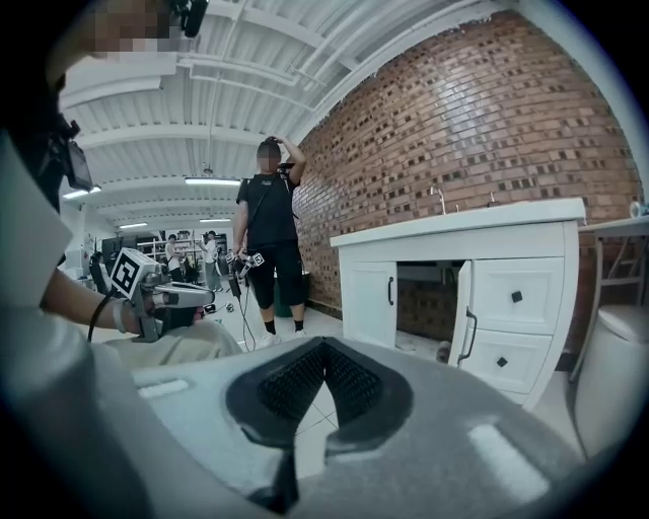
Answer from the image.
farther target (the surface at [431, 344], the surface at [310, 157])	surface at [310, 157]
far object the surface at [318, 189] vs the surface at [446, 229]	surface at [318, 189]
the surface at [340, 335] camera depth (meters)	1.31
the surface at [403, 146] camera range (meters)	0.90
